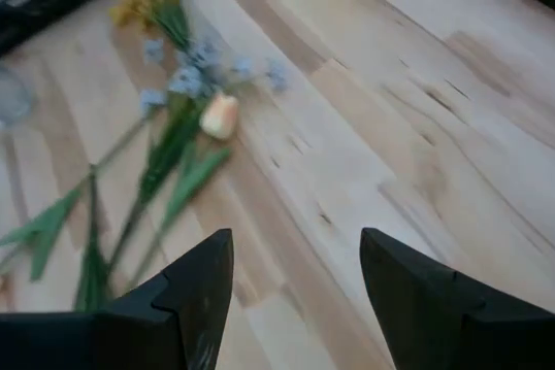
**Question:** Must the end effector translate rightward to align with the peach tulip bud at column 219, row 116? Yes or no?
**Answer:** No

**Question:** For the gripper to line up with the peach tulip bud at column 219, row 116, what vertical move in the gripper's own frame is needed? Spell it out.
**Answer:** Four millimetres up

